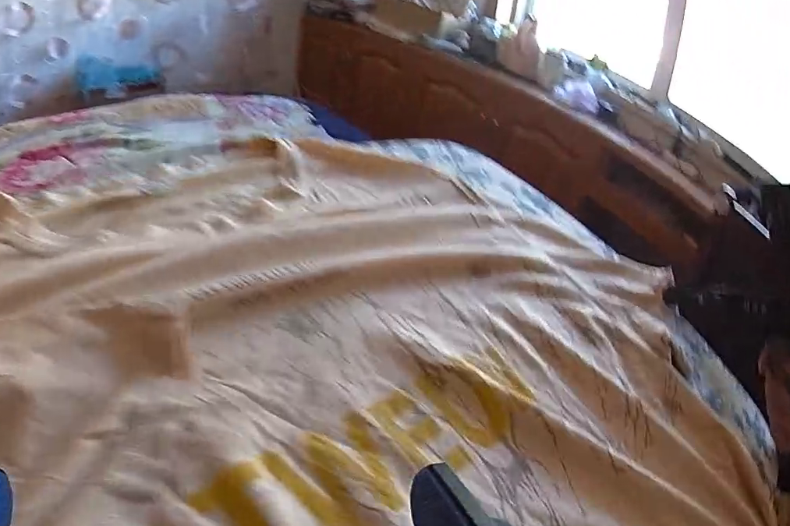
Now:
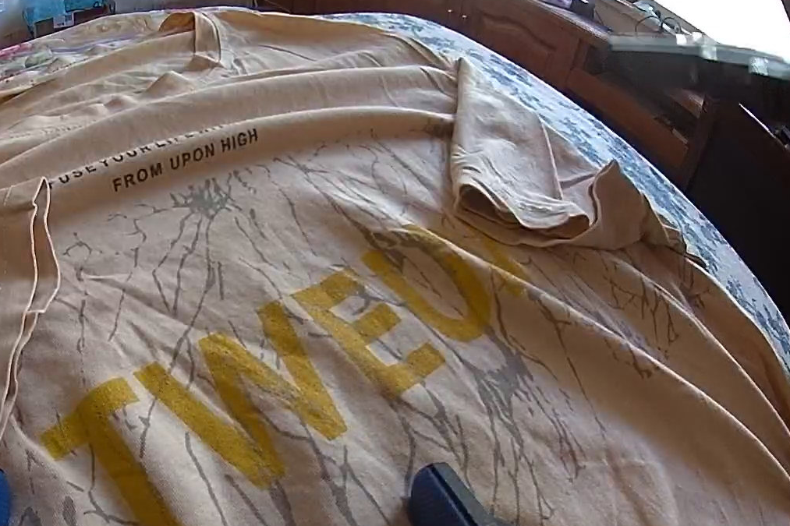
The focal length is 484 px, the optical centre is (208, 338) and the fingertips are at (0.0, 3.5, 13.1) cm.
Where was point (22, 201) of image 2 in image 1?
[163, 311]
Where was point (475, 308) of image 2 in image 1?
[494, 421]
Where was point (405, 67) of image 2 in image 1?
[452, 207]
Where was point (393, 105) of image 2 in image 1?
[443, 246]
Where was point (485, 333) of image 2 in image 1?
[500, 440]
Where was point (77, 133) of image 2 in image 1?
[196, 252]
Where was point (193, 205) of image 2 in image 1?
[291, 329]
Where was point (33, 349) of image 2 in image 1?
[178, 432]
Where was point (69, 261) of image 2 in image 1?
[199, 365]
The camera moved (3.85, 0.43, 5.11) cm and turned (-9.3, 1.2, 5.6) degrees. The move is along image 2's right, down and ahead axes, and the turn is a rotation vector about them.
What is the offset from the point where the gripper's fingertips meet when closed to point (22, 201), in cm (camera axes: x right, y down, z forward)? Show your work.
Same point in image 1: (163, 311)
Lens distortion: too large to triangulate
Depth ≈ 15.5 cm
Right of the camera ≈ -6.5 cm
Down from the camera ≈ -4.8 cm
Offset = (right, down, depth) - fingertips = (-6.5, -4.8, 15.5) - (0.0, 3.5, 13.1) = (-6.5, -8.3, 2.4) cm
Is that point where the fingertips would close? no
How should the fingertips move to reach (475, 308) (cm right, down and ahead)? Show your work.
Same point in image 1: (494, 421)
Lens distortion: too large to triangulate
Depth ≈ 14.5 cm
Right of the camera ≈ 9.0 cm
Down from the camera ≈ -1.0 cm
Offset = (right, down, depth) - fingertips = (9.0, -1.0, 14.5) - (0.0, 3.5, 13.1) = (9.0, -4.5, 1.4) cm
Is that point where the fingertips would close? no
